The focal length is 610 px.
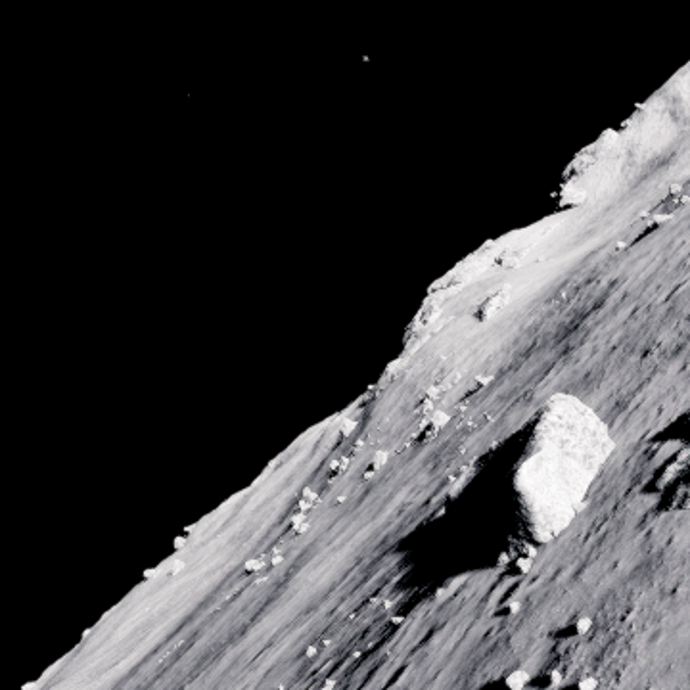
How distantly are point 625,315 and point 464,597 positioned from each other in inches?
939

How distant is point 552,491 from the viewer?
1397 cm

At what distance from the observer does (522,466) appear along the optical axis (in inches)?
551

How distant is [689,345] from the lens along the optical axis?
2042 cm

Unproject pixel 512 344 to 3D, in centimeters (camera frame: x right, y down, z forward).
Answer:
(1815, 26, 6510)

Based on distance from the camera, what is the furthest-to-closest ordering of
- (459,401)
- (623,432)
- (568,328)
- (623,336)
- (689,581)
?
(459,401) → (568,328) → (623,336) → (623,432) → (689,581)

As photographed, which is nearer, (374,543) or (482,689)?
(482,689)

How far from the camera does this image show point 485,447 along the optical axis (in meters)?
31.6

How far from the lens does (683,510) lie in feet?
34.0

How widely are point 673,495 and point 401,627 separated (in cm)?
863

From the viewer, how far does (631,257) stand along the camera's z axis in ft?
182

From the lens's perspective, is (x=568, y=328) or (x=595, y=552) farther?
(x=568, y=328)

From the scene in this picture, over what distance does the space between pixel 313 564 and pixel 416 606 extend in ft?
77.3

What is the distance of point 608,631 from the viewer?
8.72m

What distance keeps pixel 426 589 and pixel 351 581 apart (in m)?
10.1

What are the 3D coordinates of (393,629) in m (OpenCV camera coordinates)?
(1.40, 8.18, 16.45)

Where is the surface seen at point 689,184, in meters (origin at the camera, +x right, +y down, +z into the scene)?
(40.16, -18.10, 71.45)

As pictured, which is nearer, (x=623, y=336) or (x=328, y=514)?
(x=623, y=336)

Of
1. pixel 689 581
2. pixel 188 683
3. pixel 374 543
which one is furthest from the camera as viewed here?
pixel 188 683

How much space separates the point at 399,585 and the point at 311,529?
131ft

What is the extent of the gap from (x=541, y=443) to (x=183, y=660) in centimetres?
3939

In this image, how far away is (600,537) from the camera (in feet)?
38.9

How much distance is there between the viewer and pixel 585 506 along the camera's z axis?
13932 millimetres
